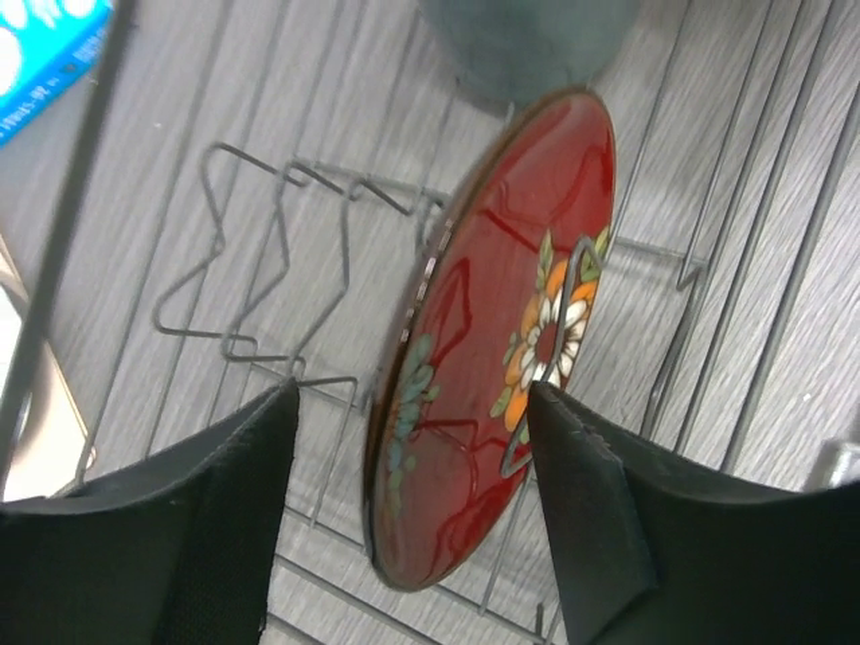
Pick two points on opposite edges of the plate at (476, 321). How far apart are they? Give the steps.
Physical size ~ 13.6 cm
Edges: (392, 587), (569, 89)
Size in the image = sqrt((569 - 392)**2 + (587 - 89)**2) = 529 px
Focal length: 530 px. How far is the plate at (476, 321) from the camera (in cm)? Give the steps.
Distance from the camera = focal length * physical size / size in the image = 530 * 13.6 / 529 = 13.6 cm
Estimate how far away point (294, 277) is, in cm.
29.1
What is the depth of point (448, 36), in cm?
20.7
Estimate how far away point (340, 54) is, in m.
0.290
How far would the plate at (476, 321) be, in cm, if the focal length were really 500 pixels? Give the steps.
Distance from the camera = focal length * physical size / size in the image = 500 * 13.6 / 529 = 12.9 cm
